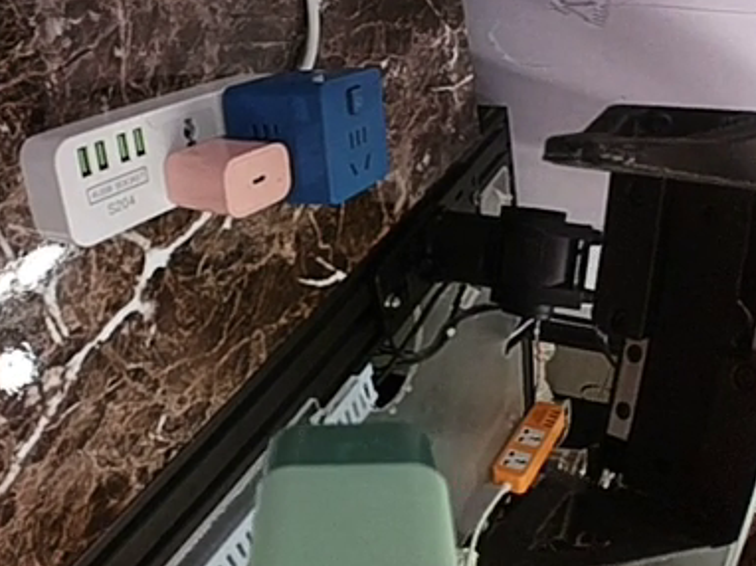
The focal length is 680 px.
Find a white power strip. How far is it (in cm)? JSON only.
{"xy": [95, 169], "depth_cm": 27.7}
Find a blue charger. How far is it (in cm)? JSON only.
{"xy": [319, 111], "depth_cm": 30.3}
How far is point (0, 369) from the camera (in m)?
0.280
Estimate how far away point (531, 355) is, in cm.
94.4
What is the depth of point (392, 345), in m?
0.576
